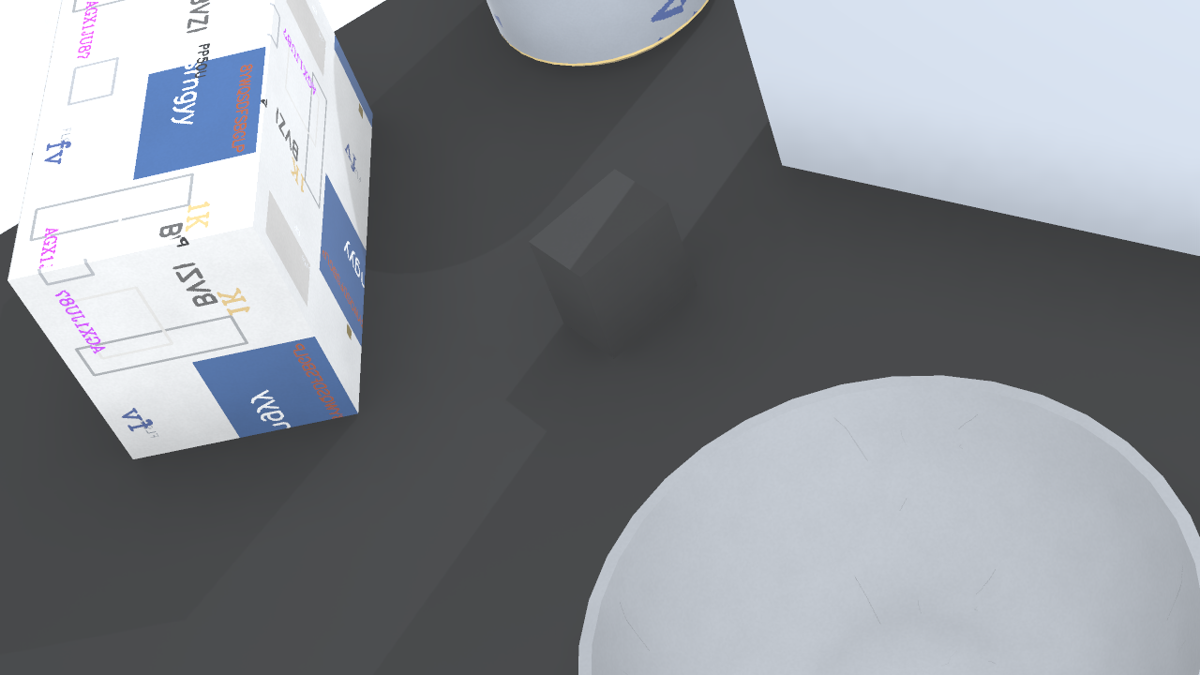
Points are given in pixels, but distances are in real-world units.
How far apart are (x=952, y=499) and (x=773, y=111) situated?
0.461 ft

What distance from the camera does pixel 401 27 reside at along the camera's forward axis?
715 millimetres

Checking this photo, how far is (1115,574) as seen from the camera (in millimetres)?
493

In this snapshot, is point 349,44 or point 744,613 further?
point 349,44

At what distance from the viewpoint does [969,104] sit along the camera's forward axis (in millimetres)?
569

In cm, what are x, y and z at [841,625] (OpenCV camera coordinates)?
(5.7, 6.8, 52.2)

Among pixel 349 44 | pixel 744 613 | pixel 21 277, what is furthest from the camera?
pixel 349 44

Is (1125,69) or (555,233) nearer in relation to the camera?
(1125,69)

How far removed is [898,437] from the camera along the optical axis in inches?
20.47

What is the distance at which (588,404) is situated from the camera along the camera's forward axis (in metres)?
0.592

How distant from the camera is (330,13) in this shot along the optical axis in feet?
5.983

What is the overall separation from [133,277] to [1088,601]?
9.83 inches

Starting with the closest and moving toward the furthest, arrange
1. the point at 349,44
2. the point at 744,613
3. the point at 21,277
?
1. the point at 744,613
2. the point at 21,277
3. the point at 349,44

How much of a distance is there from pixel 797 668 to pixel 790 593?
0.018 meters

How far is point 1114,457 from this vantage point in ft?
1.600

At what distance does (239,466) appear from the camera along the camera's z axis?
0.611 metres

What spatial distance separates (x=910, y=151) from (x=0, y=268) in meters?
0.288

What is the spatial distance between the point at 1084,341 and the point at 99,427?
276 mm

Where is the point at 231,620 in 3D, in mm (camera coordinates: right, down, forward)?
(-96, 73, 577)

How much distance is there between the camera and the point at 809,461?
52.3 centimetres

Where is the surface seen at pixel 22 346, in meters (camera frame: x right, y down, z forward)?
(-0.173, 0.003, 0.666)

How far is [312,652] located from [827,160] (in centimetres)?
19.5

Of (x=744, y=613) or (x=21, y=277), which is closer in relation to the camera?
(x=744, y=613)
